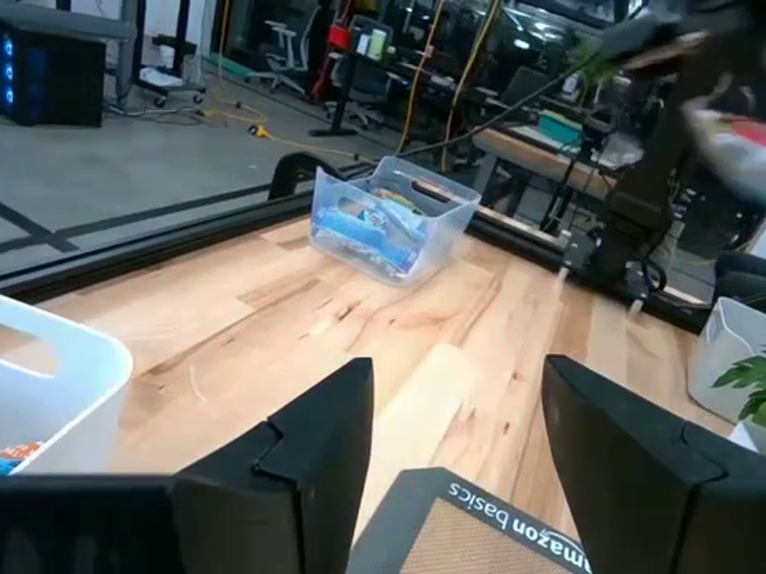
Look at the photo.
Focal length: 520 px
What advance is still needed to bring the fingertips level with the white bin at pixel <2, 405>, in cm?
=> Estimated 10.2 cm.
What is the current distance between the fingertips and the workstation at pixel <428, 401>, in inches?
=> About 11.1 in from the workstation at pixel <428, 401>.
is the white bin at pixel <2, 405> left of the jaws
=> Yep
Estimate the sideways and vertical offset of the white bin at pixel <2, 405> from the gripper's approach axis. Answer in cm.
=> You'd move 19.7 cm to the left and 7.1 cm down.
